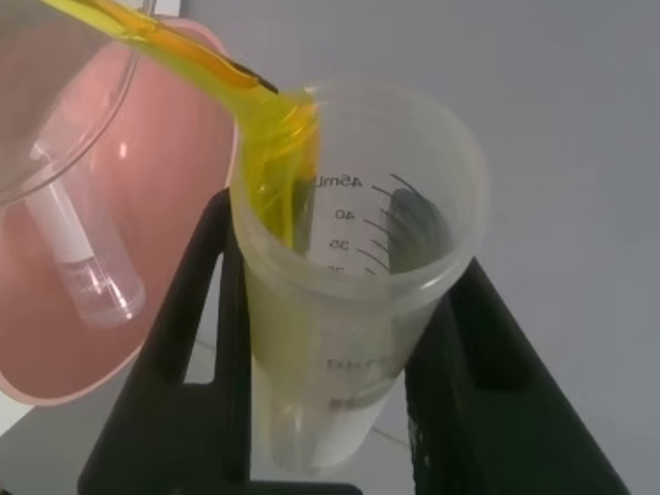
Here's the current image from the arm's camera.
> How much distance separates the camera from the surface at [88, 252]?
Close to 235 millimetres.
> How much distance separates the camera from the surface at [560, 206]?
Close to 291 millimetres.
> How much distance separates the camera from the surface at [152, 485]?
Close to 65 millimetres.
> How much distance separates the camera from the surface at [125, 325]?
Close to 249 millimetres.
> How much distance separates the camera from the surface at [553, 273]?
Close to 307 millimetres.
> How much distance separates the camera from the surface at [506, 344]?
Close to 87 millimetres.
